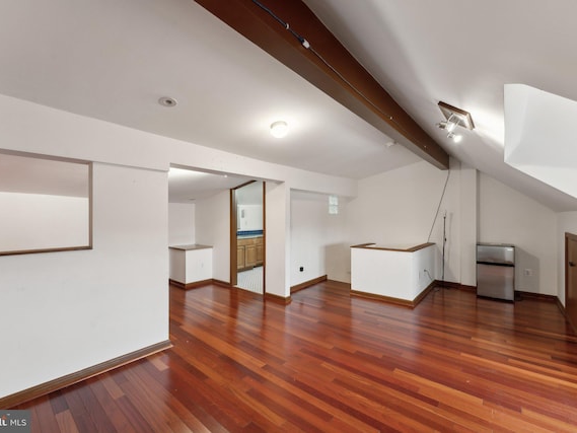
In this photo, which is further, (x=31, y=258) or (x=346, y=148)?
(x=346, y=148)

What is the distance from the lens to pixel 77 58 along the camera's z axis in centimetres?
163

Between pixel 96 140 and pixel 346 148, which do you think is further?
pixel 346 148

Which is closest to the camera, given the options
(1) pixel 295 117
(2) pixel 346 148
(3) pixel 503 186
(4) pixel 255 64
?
(4) pixel 255 64

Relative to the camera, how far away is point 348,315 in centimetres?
375

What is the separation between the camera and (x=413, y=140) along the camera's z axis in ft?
10.3

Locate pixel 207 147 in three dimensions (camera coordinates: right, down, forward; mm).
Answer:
(-988, -840, 3135)

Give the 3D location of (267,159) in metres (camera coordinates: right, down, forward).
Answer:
(-0.32, -0.85, 3.86)

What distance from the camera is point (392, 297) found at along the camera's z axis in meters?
4.25

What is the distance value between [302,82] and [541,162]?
7.71 feet

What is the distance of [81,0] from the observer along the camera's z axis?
128 centimetres

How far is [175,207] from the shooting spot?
572cm

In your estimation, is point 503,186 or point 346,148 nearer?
point 346,148

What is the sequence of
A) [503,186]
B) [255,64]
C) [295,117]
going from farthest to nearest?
1. [503,186]
2. [295,117]
3. [255,64]

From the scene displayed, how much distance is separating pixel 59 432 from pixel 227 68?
2.72 m

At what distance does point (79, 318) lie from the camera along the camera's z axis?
7.30ft

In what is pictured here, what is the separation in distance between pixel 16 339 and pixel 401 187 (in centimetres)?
592

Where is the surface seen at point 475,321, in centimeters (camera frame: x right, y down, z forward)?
(250, 141, 352)

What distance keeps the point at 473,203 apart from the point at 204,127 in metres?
4.92

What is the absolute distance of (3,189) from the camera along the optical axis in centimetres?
362

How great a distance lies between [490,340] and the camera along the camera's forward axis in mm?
3002

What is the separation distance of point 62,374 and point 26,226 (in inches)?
125

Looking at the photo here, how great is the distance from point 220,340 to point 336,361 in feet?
4.33
